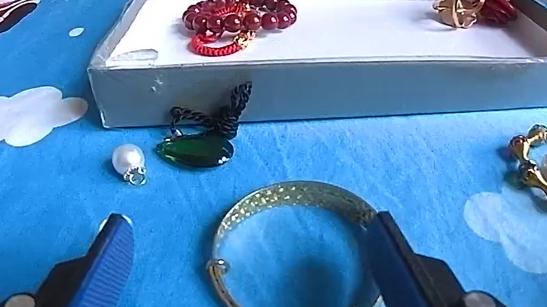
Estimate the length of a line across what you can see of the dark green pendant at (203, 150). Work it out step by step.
True size ~ 3.2 cm
Endpoints: (160, 155), (233, 147)
Apparent size = sqrt((233 - 160)**2 + (155 - 147)**2) = 73 px
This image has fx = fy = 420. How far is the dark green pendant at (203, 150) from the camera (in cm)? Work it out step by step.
Distance = focal length * true size / apparent size = 420 * 3.2 / 73 = 18.4 cm
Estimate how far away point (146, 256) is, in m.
0.14
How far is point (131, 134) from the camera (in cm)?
20.0
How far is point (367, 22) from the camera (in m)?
0.29
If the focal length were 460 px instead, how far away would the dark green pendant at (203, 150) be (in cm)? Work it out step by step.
Distance = focal length * true size / apparent size = 460 * 3.2 / 73 = 20.2 cm
